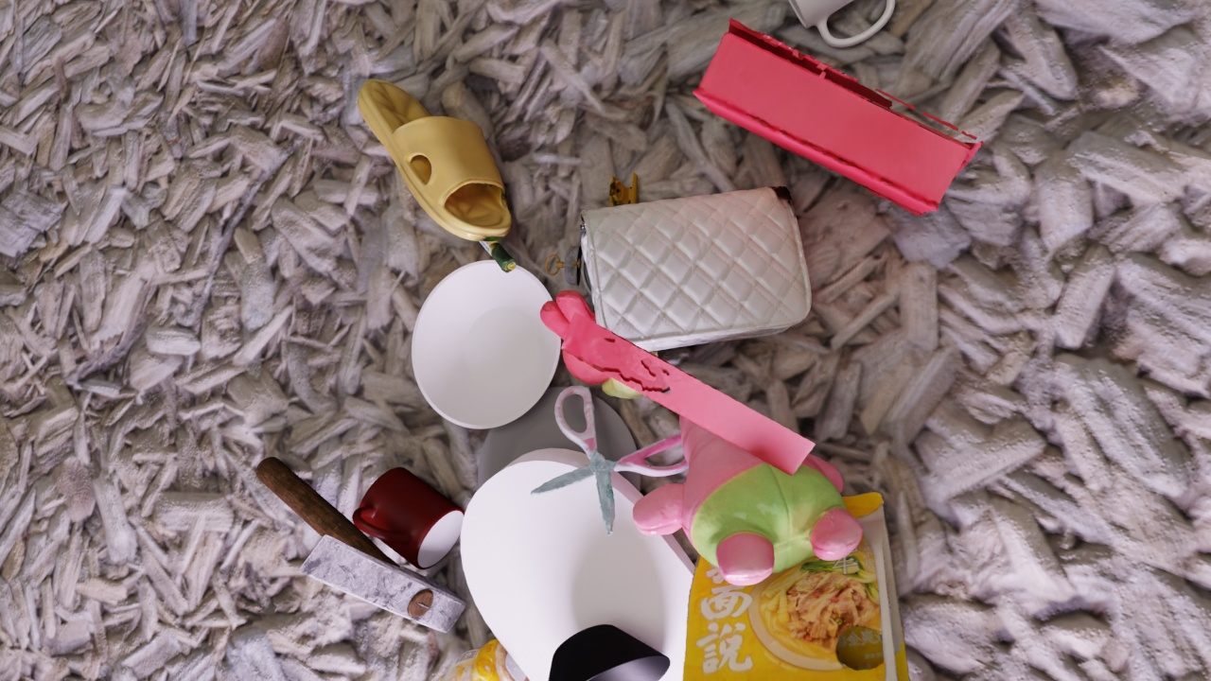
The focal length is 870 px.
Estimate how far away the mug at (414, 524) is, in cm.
87.9
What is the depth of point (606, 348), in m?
0.808
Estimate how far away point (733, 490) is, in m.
0.680
